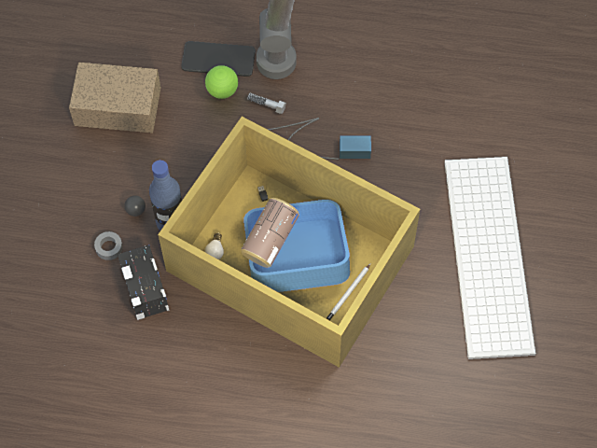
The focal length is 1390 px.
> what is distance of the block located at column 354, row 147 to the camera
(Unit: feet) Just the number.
9.4
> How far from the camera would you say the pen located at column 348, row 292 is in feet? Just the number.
9.0
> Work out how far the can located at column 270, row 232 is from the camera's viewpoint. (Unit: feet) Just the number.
8.6
